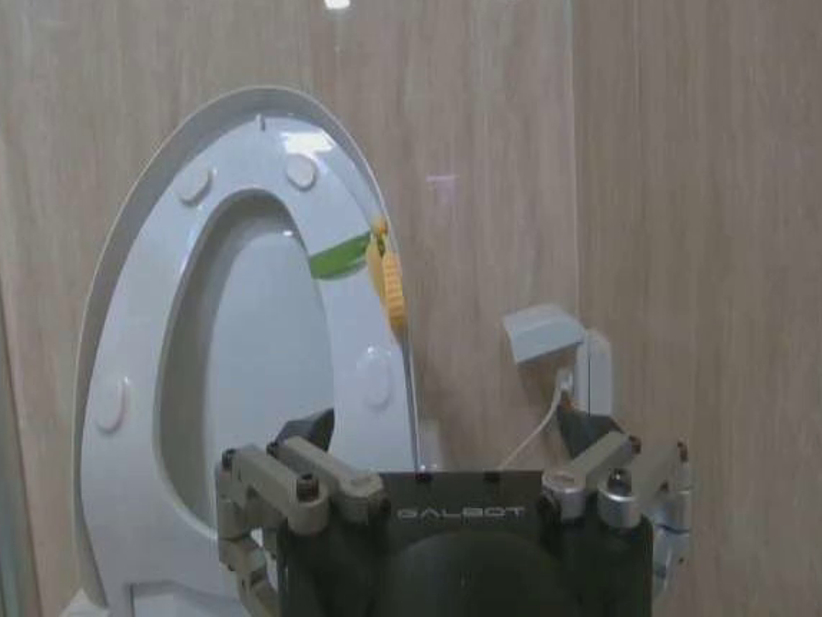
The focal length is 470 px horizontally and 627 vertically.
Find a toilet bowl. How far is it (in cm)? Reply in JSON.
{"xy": [239, 319], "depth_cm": 57.9}
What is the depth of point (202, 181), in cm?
55.8
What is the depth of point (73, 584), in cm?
84.7
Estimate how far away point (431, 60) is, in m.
0.82
